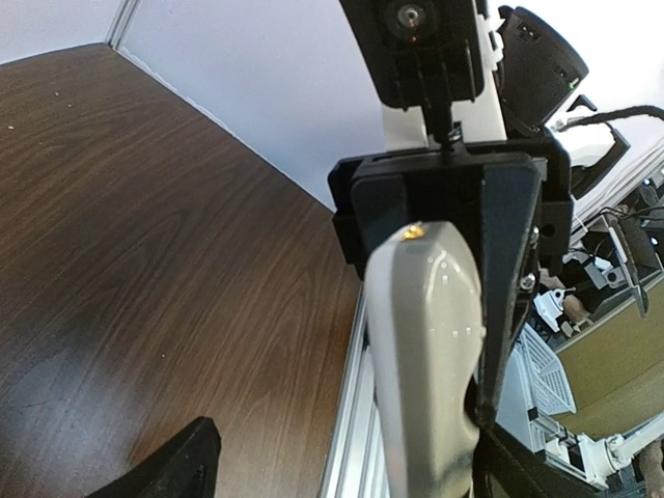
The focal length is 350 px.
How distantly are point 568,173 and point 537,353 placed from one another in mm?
1077

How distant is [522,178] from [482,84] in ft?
0.106

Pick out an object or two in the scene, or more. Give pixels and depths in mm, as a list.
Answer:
- beige remote control (425,342): 61 mm

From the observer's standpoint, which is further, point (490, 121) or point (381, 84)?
point (490, 121)

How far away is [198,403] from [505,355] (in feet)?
0.941

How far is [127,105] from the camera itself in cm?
45.1

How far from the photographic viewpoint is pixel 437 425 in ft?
0.213

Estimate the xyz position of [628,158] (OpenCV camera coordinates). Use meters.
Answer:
(0.581, -0.205, 0.521)

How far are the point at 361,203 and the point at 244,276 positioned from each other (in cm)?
32.6

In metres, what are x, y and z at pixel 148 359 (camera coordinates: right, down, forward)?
(-0.173, 0.090, 0.275)

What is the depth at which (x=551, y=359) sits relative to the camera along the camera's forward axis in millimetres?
1053

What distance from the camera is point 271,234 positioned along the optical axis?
49.8 cm

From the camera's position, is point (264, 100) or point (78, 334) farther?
point (264, 100)

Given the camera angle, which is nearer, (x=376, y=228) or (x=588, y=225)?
(x=376, y=228)

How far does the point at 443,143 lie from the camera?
0.415 feet

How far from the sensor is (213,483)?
0.282 feet

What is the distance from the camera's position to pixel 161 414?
0.829 feet

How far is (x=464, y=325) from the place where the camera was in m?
0.068
